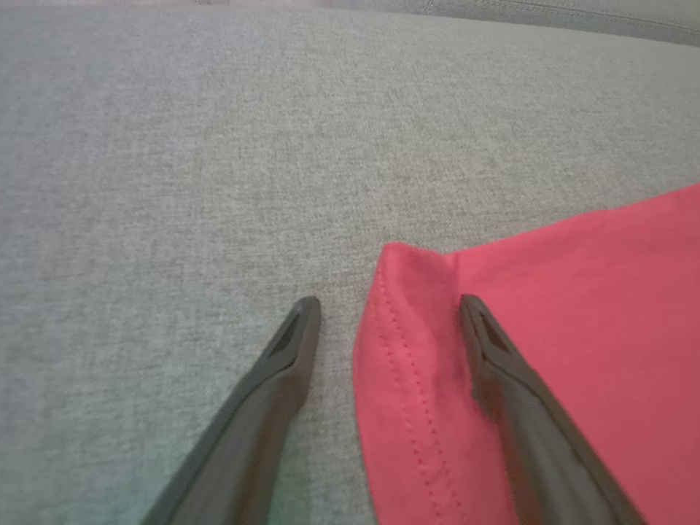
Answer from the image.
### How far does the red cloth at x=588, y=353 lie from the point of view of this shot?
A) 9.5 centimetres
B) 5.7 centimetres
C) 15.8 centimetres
A

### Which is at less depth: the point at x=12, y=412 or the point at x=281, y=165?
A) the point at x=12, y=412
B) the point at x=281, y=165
A

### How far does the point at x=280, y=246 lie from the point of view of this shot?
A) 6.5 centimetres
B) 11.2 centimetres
B

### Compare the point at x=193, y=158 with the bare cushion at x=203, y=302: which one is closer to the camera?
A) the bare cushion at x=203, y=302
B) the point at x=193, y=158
A

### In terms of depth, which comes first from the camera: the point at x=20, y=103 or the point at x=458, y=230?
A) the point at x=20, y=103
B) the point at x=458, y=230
B

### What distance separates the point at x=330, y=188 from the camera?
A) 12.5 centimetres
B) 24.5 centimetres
A

